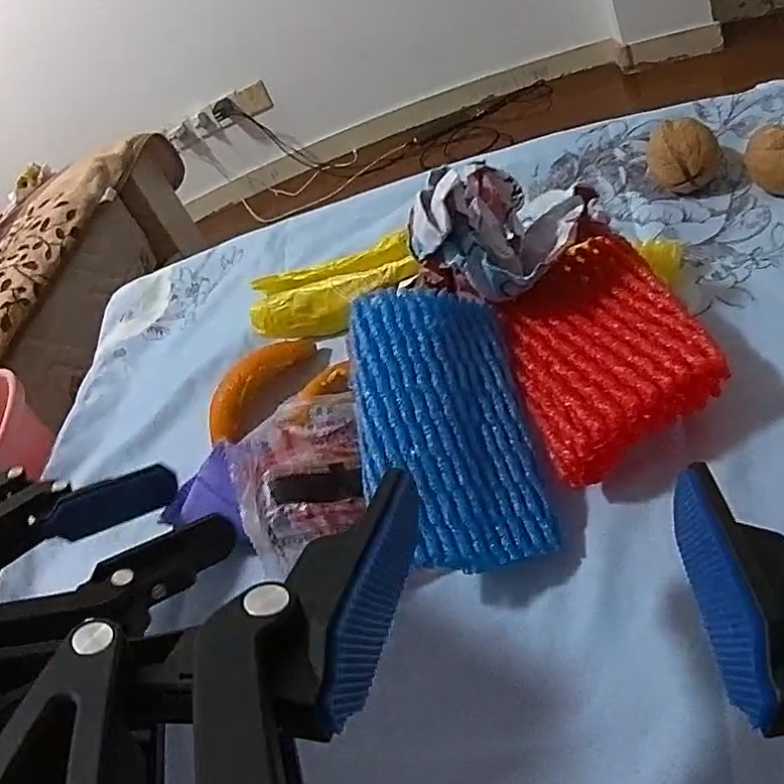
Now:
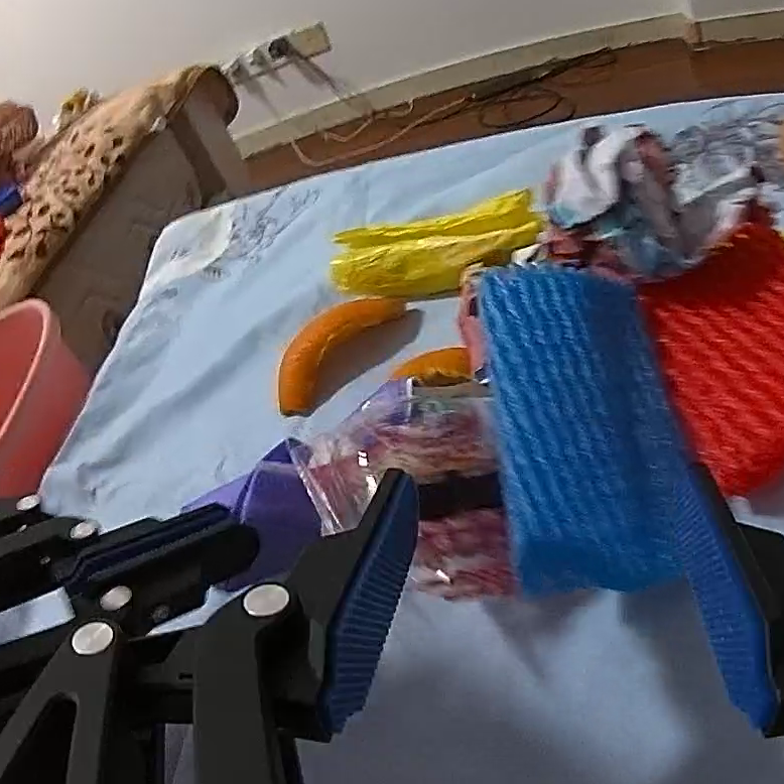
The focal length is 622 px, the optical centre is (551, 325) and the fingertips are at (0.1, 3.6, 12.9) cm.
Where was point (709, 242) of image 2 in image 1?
[548, 258]
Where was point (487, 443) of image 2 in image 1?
[359, 442]
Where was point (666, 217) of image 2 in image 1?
[504, 240]
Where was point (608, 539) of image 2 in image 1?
[456, 524]
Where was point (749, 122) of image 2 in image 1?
[621, 143]
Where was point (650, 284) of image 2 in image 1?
[503, 302]
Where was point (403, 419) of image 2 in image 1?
[296, 421]
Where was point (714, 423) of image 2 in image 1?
[555, 421]
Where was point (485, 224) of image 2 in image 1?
[373, 260]
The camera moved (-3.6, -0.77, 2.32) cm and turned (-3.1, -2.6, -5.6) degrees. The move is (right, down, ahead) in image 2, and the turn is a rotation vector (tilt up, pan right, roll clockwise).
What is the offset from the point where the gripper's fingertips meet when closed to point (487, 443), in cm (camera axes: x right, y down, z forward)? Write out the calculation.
Match in image 1: (359, 442)
Lens distortion: too large to triangulate
Estimated depth ≈ 16.2 cm
Right of the camera = (x − centre x) × depth / focal length = (487 − 551) × 16.2 / 622 = -1.7 cm
Down from the camera = (y − centre y) × depth / focal length = (443 − 325) × 16.2 / 622 = 3.1 cm
From the fingertips = (right, down, depth) − fingertips = (-1.7, 3.1, 16.2) − (0.1, 3.6, 12.9) = (-1.8, -0.5, 3.3) cm
Would the fingertips close on that exact spot? no
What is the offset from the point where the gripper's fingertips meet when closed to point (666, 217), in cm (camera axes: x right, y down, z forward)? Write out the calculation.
Match in image 1: (504, 240)
Lens distortion: small
Corrected for the turn = (504, 240) rotated by (3.1, 2.6, 5.6) degrees = (542, 203)
Disparity in x = 542 − 666 = -124 px
Pixels from centre = 542 − 551 = -9 px
Depth = (focal length × move right − pixels from centre × move ahead) / disparity = (622 × (-3.6) − (-9) × 2.32) / (-124) = (-2239.2 − (-20.88)) / (-124) = -2218.32 / (-124) = 17.9 cm
Right of the camera = (x − centre x) × depth / focal length = (666 − 551) × 17.9 / 622 = 3.3 cm
Down from the camera = (y − centre y) × depth / focal length = (217 − 325) × 17.9 / 622 = -3.1 cm
From the fingertips = (right, down, depth) − fingertips = (3.3, -3.1, 17.9) − (0.1, 3.6, 12.9) = (3.2, -6.7, 5.0) cm
Would the fingertips close on that exact spot? no
